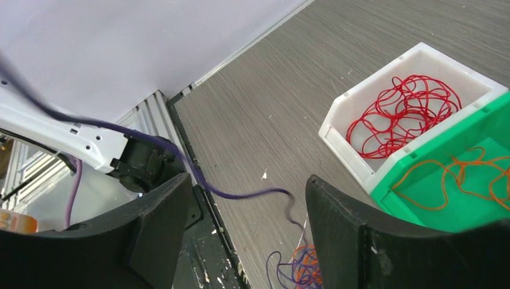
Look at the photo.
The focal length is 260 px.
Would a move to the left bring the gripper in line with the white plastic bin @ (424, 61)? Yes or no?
No
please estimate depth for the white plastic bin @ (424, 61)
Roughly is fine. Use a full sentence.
The white plastic bin @ (424, 61) appears at a camera distance of 14 inches.
